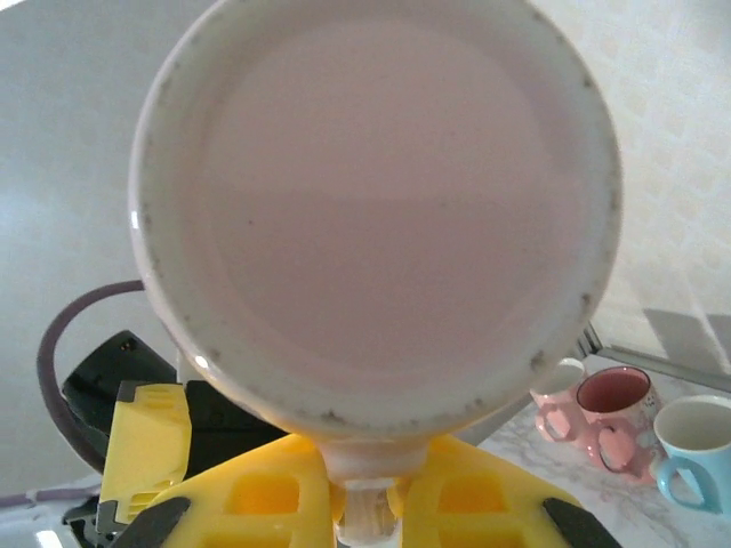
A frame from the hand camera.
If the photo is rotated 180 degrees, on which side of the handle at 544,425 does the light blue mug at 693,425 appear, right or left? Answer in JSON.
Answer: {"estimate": "left"}
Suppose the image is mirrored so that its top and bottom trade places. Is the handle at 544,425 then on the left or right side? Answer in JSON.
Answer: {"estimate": "right"}
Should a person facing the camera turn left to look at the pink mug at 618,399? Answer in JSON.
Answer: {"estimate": "yes"}
